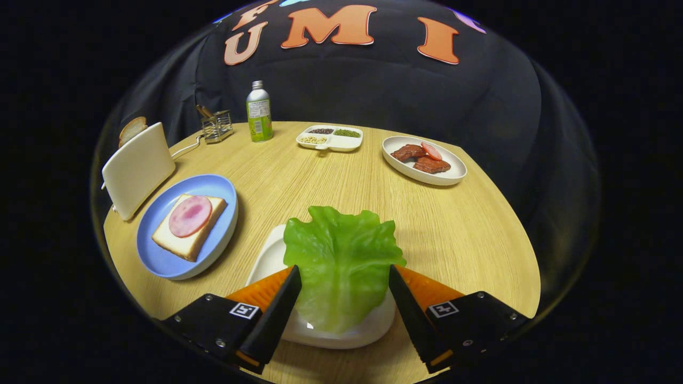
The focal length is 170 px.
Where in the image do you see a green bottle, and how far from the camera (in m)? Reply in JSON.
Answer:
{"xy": [259, 112], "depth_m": 0.360}

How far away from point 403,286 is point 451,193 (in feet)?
0.892

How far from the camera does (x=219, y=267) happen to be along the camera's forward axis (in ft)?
0.488

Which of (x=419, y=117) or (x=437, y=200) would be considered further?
(x=419, y=117)

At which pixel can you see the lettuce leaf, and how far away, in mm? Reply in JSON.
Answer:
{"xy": [341, 261], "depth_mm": 147}

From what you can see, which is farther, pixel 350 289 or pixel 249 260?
pixel 249 260

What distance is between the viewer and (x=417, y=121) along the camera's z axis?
23.05 inches

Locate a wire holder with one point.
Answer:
(216,126)

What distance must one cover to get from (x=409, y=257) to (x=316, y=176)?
0.718 ft

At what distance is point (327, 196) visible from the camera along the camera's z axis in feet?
0.885

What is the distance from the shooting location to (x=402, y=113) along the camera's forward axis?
577mm

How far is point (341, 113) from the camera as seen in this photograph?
62.2cm

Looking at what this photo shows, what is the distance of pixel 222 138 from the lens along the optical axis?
44.6 centimetres

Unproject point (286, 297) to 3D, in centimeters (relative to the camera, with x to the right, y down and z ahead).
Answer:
(-4.1, 7.7, 9.7)

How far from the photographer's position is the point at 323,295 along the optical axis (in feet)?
0.403

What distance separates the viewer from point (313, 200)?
0.259 meters

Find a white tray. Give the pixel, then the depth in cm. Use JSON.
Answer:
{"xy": [277, 250], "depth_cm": 17.7}

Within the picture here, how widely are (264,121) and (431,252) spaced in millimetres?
496

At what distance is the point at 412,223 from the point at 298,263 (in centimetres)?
16.5

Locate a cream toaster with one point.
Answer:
[137,168]

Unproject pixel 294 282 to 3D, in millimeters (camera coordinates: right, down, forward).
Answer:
(-41, 76, 118)

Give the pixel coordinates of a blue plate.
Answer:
(160,256)
